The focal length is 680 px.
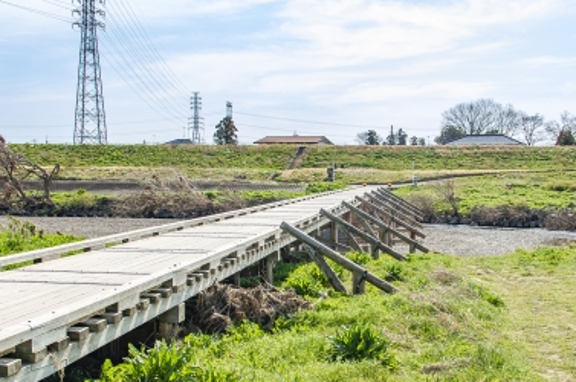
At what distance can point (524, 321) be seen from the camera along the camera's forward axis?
9.46 m

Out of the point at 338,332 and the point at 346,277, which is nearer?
the point at 338,332

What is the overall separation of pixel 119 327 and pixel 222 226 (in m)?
6.97

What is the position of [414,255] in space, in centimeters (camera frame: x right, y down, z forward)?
(284, 145, 1492)

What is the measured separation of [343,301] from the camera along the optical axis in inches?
379

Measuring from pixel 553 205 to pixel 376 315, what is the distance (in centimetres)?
2319

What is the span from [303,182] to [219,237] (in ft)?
112

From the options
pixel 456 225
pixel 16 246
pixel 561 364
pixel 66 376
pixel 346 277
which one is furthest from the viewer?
pixel 456 225

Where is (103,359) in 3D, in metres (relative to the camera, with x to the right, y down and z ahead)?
(-1.84, 1.69, 6.80)

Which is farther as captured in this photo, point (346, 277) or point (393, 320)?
point (346, 277)

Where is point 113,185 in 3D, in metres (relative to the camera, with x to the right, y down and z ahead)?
(-10.80, -0.29, 42.99)

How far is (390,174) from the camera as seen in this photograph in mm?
50209

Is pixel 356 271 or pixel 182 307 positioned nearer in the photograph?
pixel 182 307

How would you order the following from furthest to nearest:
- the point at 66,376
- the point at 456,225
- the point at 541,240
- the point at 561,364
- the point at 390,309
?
the point at 456,225, the point at 541,240, the point at 390,309, the point at 561,364, the point at 66,376

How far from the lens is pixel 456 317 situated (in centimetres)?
878

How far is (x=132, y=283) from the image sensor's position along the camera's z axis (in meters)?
6.45

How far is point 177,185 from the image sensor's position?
110 ft

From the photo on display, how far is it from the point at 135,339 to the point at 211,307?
1187 millimetres

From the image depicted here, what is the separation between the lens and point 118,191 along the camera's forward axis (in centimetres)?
4018

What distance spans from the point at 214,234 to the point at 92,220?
1920 cm

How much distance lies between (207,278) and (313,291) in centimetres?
291

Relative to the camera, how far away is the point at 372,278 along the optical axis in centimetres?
1022

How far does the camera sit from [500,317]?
372 inches
